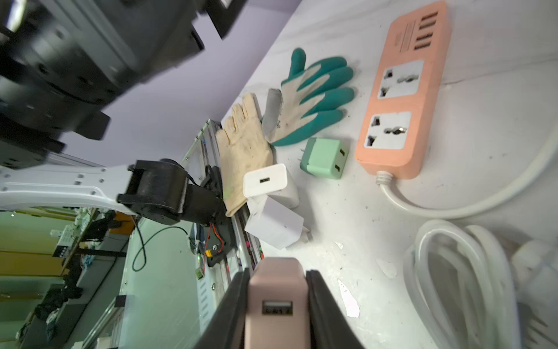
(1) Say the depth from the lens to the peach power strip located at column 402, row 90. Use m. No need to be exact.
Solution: 0.18
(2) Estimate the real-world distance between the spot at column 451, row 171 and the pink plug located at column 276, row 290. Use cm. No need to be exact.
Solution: 17
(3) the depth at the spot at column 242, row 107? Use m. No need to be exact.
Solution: 0.45
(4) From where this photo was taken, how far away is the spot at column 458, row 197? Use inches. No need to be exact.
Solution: 6
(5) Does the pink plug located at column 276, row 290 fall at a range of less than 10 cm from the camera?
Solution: Yes
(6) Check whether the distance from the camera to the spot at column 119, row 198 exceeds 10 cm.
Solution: Yes
